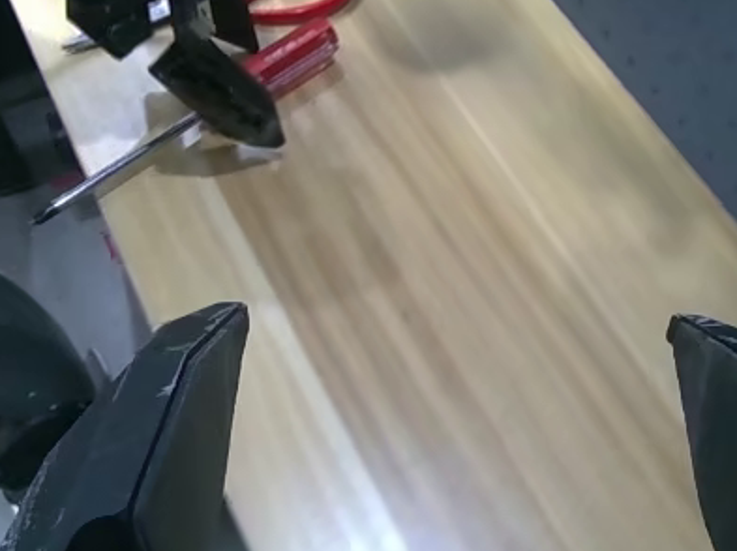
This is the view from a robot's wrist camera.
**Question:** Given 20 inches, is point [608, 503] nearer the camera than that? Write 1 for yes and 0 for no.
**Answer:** 1

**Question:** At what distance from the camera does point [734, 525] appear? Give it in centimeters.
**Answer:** around 9.9 centimeters

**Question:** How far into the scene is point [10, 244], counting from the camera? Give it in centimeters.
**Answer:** around 99.9 centimeters

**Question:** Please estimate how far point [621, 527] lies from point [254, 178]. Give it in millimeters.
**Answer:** around 228 millimeters

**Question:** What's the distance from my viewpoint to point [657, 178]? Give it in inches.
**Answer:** around 15.4 inches

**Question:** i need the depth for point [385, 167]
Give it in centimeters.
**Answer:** around 37.7 centimeters

